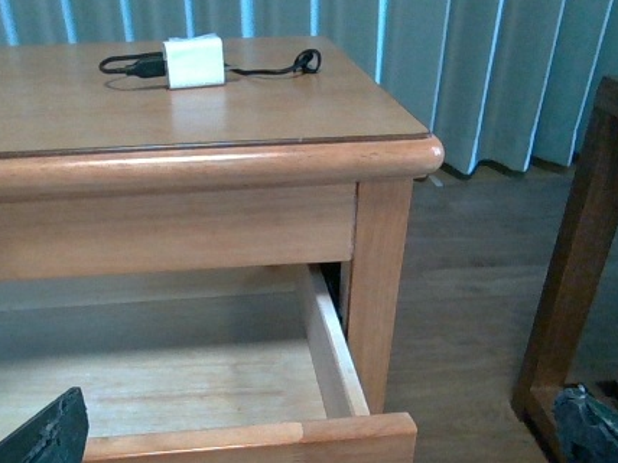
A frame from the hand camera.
<question>Estimate the real-world distance between point (x=387, y=274) and point (x=117, y=325). I need it in mm. No need to be exact. Don't use digits.</question>
<answer>Two hundred sixty-one millimetres</answer>
<question>does point (x=527, y=146) sit closer to the lens than point (x=387, y=274) does
(Y/N)</question>
<answer>N</answer>
<question>From where this photo was taken, how far away is point (x=117, y=325) (mm)? No need to be exact. Don't use digits.</question>
<answer>Five hundred twenty millimetres</answer>
<question>Judging from the image, how far is point (x=127, y=80) from point (x=527, y=146) (mm)? No need to be exact. Don't use digits.</question>
<answer>One thousand two hundred ninety-seven millimetres</answer>
